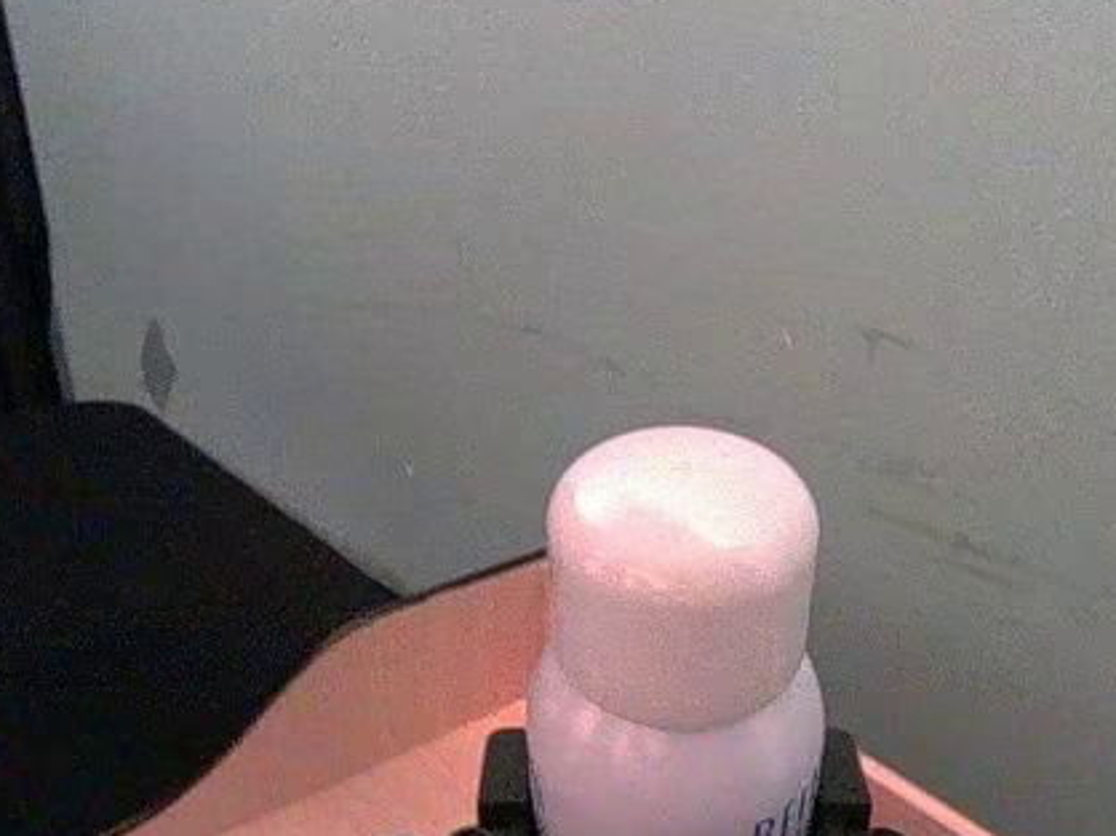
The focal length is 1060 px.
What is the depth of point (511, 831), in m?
0.145
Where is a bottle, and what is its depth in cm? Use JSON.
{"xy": [671, 701], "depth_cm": 12.4}
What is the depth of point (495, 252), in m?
0.471
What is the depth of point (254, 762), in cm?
31.0
